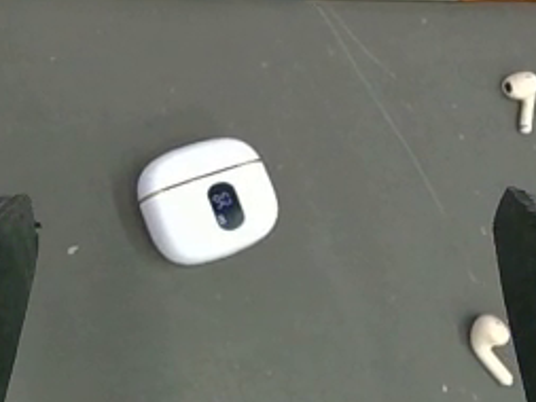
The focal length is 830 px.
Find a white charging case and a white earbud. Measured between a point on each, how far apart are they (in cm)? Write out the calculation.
White charging case: at (206, 193), depth ≈ 31.4 cm
White earbud: at (488, 331), depth ≈ 36.2 cm
Difference across the image ≈ 13.7 cm
Depth difference = 36.2 - 31.4 = 4.8 cm
Straight-line distance = √(difference across the image² + depth difference²) = √(13.7² + 4.8²) = 14.5 cm
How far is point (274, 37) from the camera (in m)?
0.385
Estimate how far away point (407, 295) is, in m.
0.362
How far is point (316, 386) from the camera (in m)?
0.329
